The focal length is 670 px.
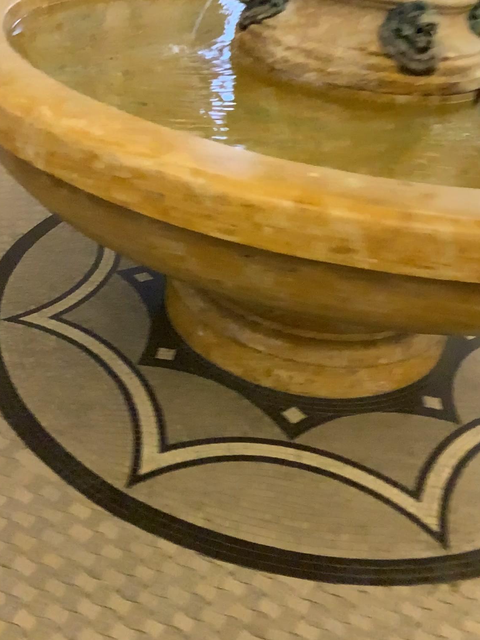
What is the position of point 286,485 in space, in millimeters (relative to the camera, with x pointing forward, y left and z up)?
(1514, -105, -376)

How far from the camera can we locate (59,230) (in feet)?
7.61

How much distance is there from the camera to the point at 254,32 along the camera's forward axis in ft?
5.14

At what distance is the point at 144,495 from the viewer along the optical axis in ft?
4.72

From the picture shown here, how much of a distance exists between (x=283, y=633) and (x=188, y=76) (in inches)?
49.4

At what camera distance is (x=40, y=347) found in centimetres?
179

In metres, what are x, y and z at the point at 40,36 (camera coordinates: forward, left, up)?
(1.72, 0.52, 0.74)

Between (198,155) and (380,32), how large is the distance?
2.30ft

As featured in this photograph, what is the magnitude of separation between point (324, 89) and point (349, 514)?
93cm

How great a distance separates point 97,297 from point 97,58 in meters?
0.69

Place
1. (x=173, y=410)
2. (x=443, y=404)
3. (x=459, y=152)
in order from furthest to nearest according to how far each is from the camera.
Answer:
(x=443, y=404) → (x=173, y=410) → (x=459, y=152)

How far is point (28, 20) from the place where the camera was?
5.78 ft

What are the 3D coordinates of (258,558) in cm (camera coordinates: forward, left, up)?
(134, -4, -48)

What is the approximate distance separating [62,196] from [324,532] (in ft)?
2.84

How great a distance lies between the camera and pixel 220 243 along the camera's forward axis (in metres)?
1.01

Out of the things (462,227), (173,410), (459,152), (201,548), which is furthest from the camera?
(173,410)

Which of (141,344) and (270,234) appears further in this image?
(141,344)

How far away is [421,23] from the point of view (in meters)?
1.42

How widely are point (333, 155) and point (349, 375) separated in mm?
579

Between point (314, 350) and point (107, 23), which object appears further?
point (107, 23)

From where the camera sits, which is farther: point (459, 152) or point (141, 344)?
point (141, 344)

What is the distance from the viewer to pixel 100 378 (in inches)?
67.8

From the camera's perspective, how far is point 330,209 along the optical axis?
2.97 feet
